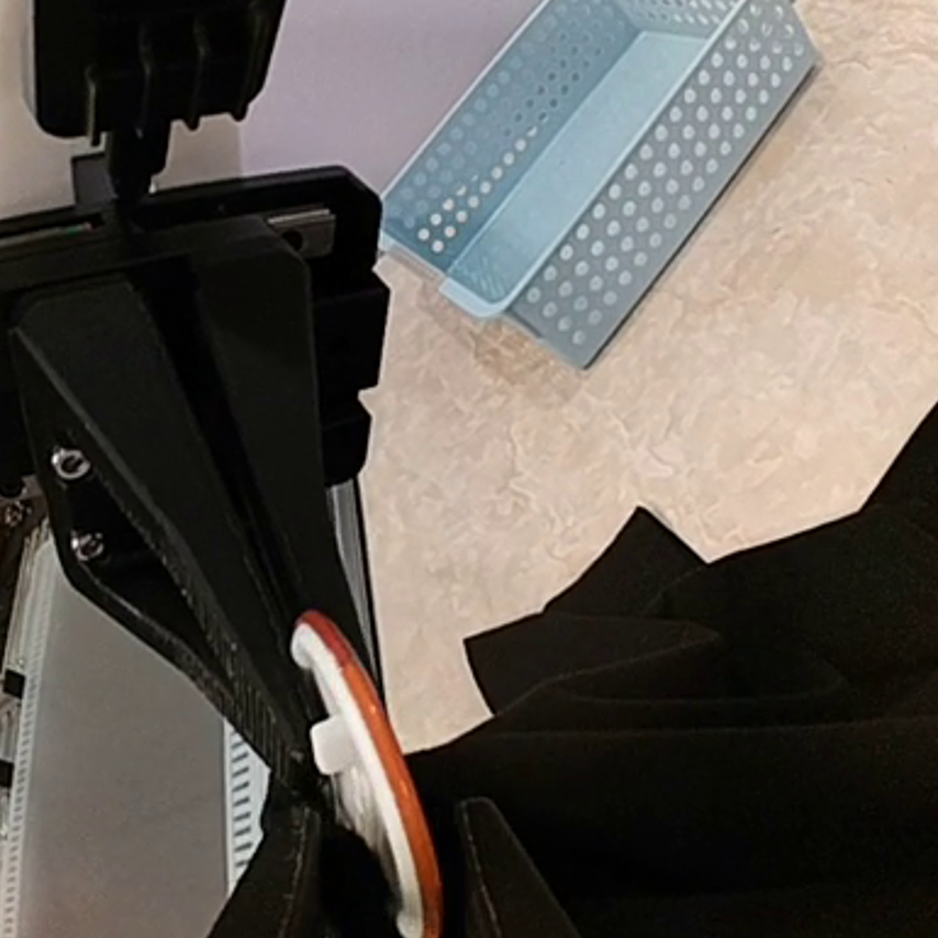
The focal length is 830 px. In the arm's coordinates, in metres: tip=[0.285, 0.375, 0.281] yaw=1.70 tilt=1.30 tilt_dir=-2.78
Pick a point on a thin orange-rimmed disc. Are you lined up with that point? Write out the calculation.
Thin orange-rimmed disc: at (400, 793)
Where the gripper would land, going straight down: (830, 922)
Offset right in the image ≈ 0.013 m (measured in the arm's xy plane; from this camera angle, the point appears left of the landing spot)
Offset up in the image ≈ 0.000 m
Image right, in the arm's axes = (cos(yaw), sin(yaw)) = (cos(1.70), sin(1.70)) = (-0.129, 0.992)
Image up, in the arm's axes = (-sin(yaw), cos(yaw)) = (-0.992, -0.129)
Move = offset right · image right + offset up · image up = 0.013 · (-0.129, 0.992) + 0.000 · (-0.992, -0.129) = (-0.002, 0.013) m
Target = tip + move = (0.285, 0.375) + (-0.002, 0.013) = (0.283, 0.388) m
Length of the move = √((-0.002)² + 0.013²) = 0.013 m
Lined up (within 0.02 m)? 0.013 < 0.02, so yes
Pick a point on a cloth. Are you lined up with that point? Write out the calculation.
Cloth: at (927, 685)
Where the gripper would land, going straight down: (830, 922)
Offset right in the image ≈ 0.063 m
Offset up in the image ≈ 0.073 m
Image right, in the arm's axes = (cos(yaw), sin(yaw)) = (cos(1.70), sin(1.70)) = (-0.129, 0.992)
Image up, in the arm's axes = (-sin(yaw), cos(yaw)) = (-0.992, -0.129)
Move = offset right · image right + offset up · image up = 0.063 · (-0.129, 0.992) + 0.073 · (-0.992, -0.129) = (-0.081, 0.053) m
Target = tip + move = (0.285, 0.375) + (-0.081, 0.053) = (0.204, 0.428) m
Length of the move = √((-0.081)² + 0.053²) = 0.097 m
Lined up (within 0.02 m)? 0.097 ≥ 0.02, so no
